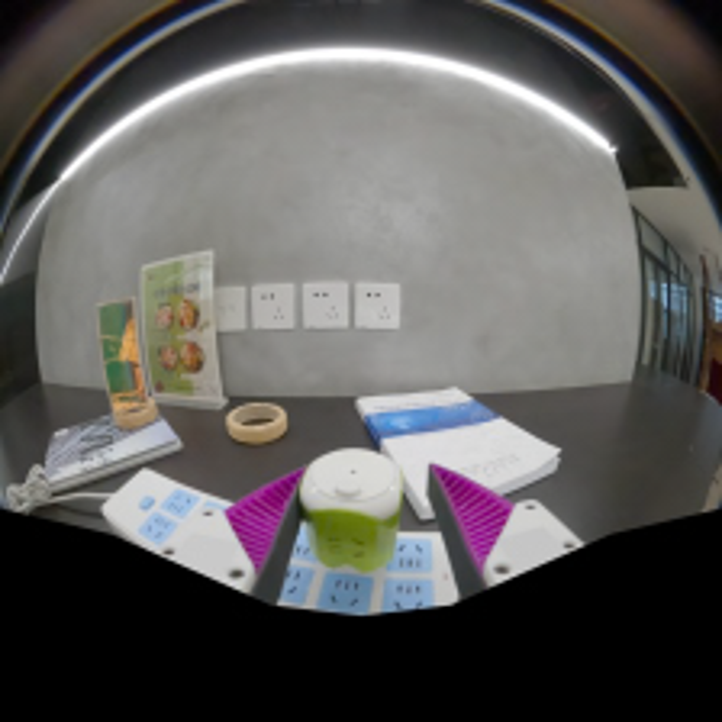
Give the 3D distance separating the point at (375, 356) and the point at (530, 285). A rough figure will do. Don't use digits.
sixteen inches
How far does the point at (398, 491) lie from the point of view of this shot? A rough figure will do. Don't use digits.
six inches
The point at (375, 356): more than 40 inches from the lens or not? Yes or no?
no
